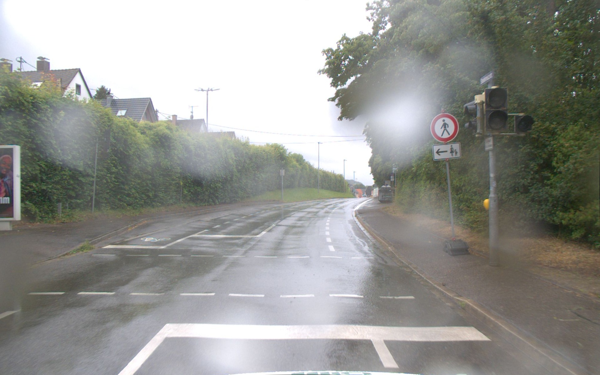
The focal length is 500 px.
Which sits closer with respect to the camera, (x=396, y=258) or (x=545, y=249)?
(x=545, y=249)

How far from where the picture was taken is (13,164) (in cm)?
1305

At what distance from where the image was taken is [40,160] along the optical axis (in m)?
15.6

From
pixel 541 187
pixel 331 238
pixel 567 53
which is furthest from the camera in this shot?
pixel 331 238

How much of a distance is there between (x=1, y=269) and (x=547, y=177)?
1089 cm

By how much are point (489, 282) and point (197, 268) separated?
25.7 metres

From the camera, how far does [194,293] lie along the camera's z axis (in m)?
7.18

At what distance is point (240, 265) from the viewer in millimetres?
9900

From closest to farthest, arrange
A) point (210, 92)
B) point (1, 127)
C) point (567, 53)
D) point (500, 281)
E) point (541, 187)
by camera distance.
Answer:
point (500, 281) → point (1, 127) → point (567, 53) → point (541, 187) → point (210, 92)

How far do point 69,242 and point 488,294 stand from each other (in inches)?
392

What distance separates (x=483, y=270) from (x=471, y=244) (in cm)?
280

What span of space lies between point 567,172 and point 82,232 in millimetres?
12609

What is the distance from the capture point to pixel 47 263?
32.5 feet

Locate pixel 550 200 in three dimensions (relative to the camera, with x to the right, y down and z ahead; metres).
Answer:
(5.02, 0.31, 10.31)

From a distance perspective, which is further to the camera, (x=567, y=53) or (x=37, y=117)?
(x=37, y=117)

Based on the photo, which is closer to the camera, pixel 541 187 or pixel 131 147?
pixel 541 187

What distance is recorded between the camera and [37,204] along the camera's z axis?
16.6 m

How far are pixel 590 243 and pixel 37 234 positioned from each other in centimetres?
1331

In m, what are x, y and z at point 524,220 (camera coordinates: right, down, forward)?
(4.70, 0.73, 10.81)

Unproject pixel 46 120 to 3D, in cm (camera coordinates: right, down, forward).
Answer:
(-817, -194, 1596)

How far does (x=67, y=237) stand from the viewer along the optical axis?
527 inches

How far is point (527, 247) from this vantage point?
10.1 metres

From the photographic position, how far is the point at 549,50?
10560 millimetres
